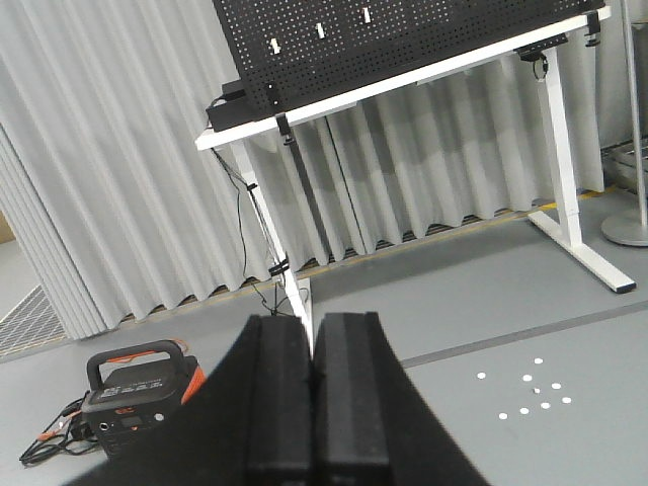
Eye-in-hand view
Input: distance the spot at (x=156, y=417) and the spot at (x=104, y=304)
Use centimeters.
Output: About 113 cm.
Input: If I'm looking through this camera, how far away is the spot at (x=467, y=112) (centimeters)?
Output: About 206 cm.
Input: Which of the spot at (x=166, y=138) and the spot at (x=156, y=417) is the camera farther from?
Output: The spot at (x=166, y=138).
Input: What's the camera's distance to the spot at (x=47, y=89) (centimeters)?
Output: About 207 cm.
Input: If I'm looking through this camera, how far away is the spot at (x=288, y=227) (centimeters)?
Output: About 225 cm.
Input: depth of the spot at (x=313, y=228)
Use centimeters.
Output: About 221 cm.
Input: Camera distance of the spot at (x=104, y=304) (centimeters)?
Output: About 234 cm.
